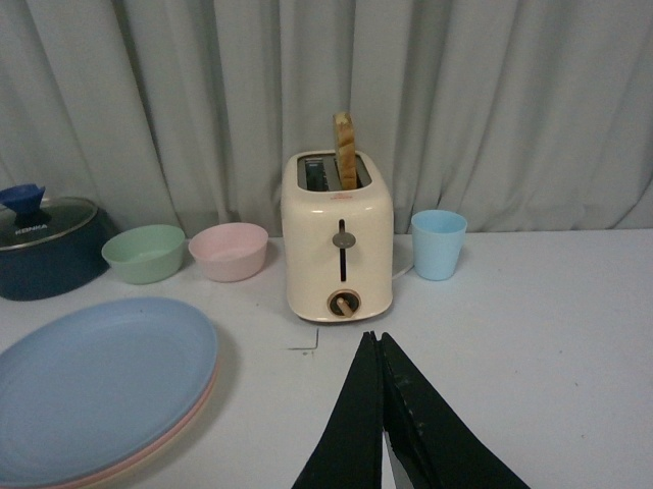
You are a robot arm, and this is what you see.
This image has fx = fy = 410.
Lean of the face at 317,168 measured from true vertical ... 87°
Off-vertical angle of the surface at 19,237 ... 84°
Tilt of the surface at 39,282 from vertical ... 6°
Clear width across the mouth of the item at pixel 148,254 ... 11 centimetres
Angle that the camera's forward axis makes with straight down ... 61°
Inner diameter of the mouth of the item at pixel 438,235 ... 7 centimetres
